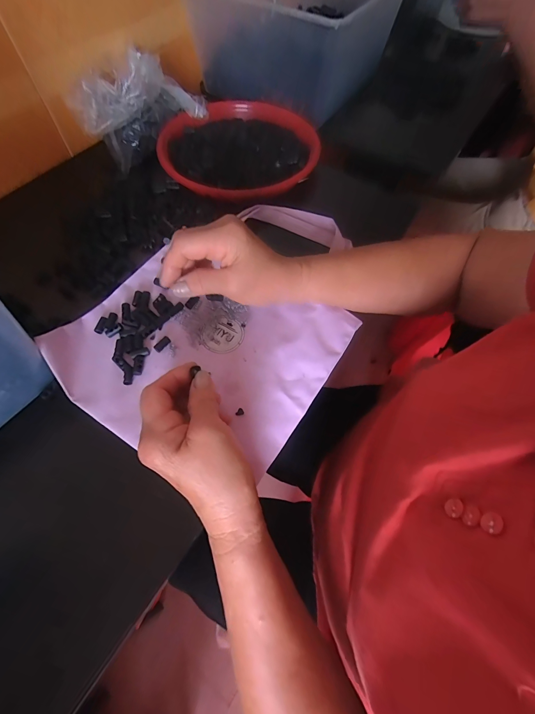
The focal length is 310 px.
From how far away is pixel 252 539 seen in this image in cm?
22.2

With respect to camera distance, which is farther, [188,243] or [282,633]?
[188,243]

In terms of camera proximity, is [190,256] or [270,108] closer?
[190,256]

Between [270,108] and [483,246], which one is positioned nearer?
[483,246]

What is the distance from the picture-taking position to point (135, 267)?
39.5cm

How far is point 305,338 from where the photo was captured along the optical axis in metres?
0.337

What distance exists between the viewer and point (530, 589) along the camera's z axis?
0.487 feet

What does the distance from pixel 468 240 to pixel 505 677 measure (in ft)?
1.150

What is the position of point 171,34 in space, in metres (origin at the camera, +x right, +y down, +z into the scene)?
(-0.159, -0.536, 0.522)

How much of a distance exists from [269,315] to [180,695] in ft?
3.329

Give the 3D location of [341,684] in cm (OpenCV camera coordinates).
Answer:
(5.6, 24.7, 23.8)

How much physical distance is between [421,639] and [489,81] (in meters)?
0.982

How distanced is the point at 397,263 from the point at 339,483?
9.28 inches

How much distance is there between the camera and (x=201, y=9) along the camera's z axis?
0.472 meters

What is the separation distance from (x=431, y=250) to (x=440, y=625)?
12.40 inches

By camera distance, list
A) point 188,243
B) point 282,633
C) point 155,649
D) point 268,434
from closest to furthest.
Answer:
point 282,633 → point 188,243 → point 268,434 → point 155,649

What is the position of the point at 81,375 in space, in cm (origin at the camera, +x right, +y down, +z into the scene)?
(-18.5, 1.8, 31.3)

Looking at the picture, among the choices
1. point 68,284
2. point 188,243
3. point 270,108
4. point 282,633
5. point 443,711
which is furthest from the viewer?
point 270,108

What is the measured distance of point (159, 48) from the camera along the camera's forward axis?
550 millimetres

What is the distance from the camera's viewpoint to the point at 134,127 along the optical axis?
17.80 inches

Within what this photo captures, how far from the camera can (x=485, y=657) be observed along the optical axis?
0.481ft

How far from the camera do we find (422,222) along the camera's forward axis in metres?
0.699

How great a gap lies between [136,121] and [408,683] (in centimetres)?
64.4
